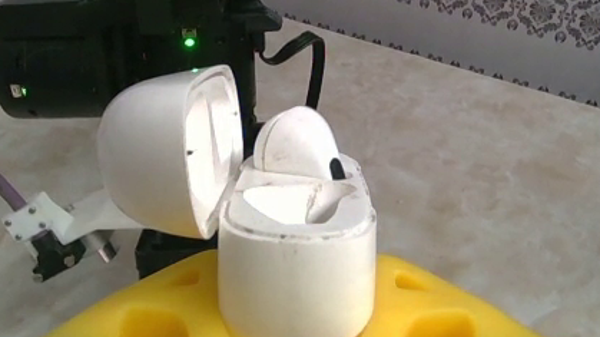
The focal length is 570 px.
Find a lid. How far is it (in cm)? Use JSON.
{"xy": [172, 131], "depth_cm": 6.9}
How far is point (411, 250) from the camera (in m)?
0.431
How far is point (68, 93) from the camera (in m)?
0.272
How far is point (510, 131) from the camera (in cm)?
58.6
